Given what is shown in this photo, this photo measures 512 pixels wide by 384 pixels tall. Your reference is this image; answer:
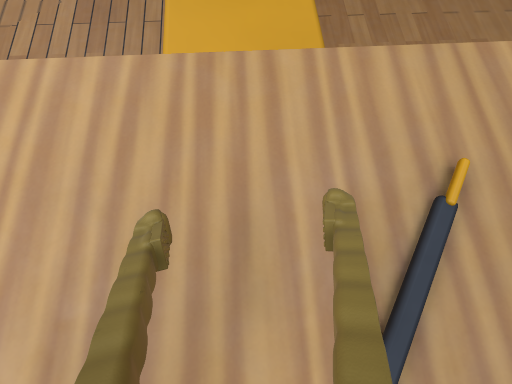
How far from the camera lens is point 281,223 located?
0.890 ft

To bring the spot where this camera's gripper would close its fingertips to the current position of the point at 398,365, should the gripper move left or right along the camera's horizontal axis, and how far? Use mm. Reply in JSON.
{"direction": "right", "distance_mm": 124}

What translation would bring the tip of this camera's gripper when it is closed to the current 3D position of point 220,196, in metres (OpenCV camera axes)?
(-0.031, -0.011, 0.106)

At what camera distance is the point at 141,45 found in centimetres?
133.0

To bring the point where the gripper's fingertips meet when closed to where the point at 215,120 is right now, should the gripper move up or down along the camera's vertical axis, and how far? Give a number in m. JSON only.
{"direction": "up", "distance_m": 0.099}

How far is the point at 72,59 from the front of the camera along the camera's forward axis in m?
0.333

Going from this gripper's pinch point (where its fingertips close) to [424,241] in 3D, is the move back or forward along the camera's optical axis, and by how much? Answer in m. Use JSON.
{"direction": "forward", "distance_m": 0.084}

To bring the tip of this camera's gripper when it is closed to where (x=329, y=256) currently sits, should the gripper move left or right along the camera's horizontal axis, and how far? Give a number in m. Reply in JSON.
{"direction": "right", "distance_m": 0.079}

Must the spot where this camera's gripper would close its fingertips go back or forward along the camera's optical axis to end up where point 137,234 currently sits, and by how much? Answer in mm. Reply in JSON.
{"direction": "back", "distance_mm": 25}

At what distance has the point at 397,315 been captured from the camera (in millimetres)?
234

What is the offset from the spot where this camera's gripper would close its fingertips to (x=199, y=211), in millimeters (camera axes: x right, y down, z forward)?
(-51, 4, 100)

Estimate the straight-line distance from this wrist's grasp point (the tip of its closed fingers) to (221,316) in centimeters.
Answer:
12.1

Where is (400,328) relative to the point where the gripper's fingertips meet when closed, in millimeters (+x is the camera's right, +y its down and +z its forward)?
(131, 102, 56)

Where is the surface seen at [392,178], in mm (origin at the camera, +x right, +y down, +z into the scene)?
(149, -15, 292)

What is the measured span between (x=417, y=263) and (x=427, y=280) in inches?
0.63

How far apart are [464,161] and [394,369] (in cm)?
21.6

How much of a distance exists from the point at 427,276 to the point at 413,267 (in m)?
0.013

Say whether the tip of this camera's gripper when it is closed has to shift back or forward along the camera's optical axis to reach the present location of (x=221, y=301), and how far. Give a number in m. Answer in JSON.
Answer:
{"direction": "forward", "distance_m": 0.072}

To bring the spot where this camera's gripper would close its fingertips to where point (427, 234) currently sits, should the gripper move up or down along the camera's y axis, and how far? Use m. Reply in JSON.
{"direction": "down", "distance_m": 0.026}

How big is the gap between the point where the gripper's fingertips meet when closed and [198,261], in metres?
0.109
